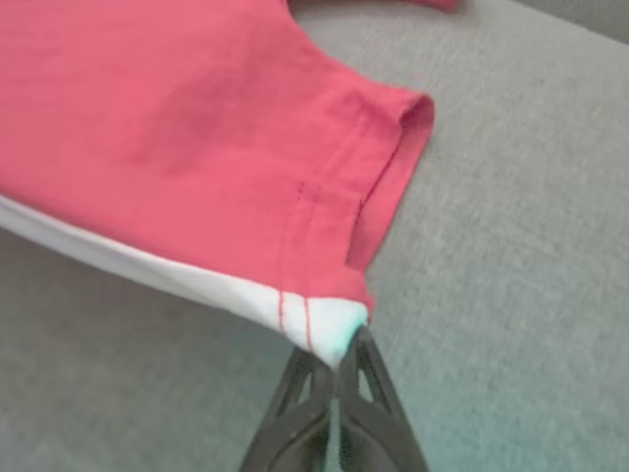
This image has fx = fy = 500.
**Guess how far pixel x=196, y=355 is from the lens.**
Around 13.6 cm.

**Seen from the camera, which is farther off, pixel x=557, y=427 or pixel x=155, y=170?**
Pixel x=155, y=170 is the more distant one.

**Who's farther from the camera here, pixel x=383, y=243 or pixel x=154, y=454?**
The more distant is pixel x=383, y=243.

